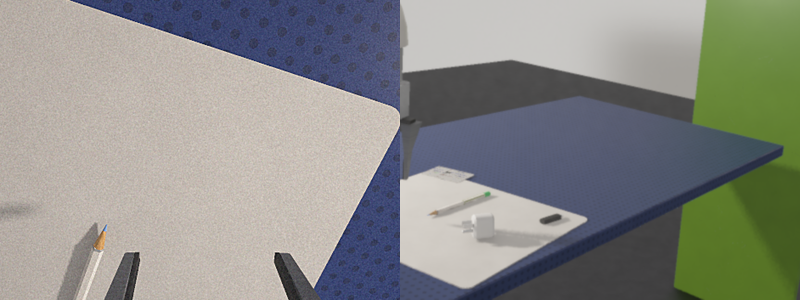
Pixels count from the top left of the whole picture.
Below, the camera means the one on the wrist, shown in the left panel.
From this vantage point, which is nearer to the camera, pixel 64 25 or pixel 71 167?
pixel 64 25

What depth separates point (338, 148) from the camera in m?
0.222

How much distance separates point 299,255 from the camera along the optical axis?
0.246m

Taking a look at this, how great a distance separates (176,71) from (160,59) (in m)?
0.012

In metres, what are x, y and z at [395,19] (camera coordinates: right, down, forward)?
(0.112, -0.075, 0.201)

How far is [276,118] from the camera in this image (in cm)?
21.1

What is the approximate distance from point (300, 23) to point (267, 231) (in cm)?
13.6

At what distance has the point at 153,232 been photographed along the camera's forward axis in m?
0.229

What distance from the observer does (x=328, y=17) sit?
0.647ft

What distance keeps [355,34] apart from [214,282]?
18.9cm

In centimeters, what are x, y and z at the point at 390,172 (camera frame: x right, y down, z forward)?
(12.8, 1.5, 23.3)

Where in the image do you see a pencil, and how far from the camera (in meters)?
(79, 296), 0.230 meters

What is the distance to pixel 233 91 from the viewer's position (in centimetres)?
20.3

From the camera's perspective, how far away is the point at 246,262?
0.243 meters

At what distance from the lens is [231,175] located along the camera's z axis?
221 millimetres

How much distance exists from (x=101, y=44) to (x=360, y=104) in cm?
16.1
